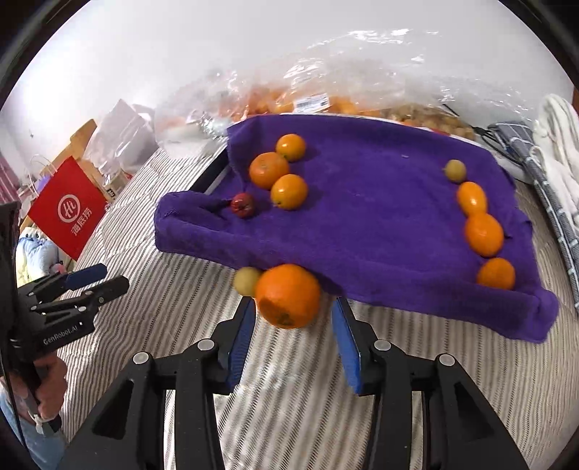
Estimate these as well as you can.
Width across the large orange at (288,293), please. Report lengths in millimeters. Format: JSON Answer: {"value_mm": 39}
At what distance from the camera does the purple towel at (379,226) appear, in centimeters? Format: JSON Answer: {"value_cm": 17.9}
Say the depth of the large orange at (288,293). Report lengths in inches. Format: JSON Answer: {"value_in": 4.9}
